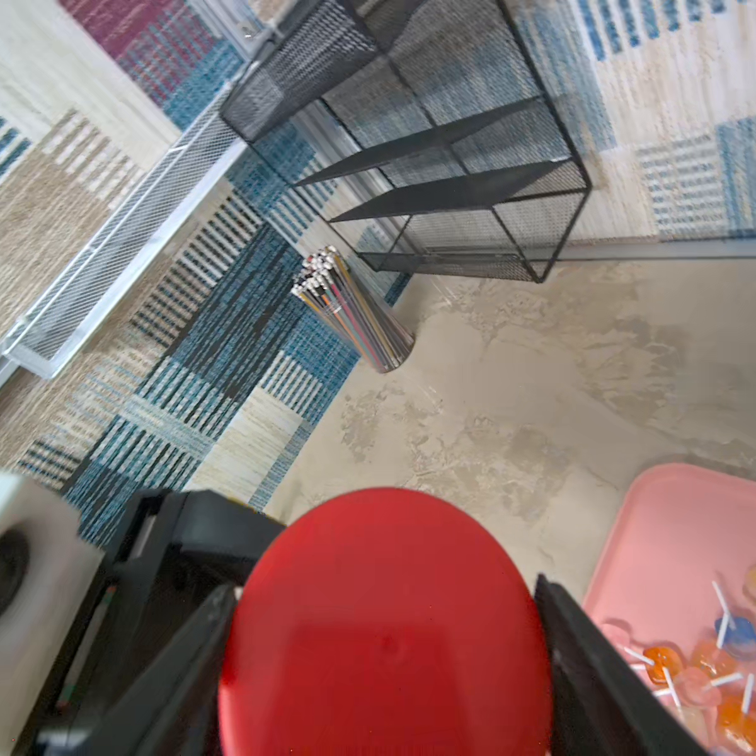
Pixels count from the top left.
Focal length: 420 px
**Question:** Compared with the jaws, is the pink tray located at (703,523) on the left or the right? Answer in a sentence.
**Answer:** To bring the tool in line with the pink tray located at (703,523), nudge it right.

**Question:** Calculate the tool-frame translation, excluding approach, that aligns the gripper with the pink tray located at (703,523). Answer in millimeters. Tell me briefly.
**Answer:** The gripper should go 231 millimeters right and 144 millimeters down.

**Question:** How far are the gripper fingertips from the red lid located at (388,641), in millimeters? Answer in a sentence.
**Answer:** Measured from the fingertips, the red lid located at (388,641) is 18 millimeters away.

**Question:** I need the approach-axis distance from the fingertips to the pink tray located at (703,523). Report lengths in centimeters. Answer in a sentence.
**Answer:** The along-axis distance from the fingertips to the pink tray located at (703,523) works out to 17.3 centimeters.

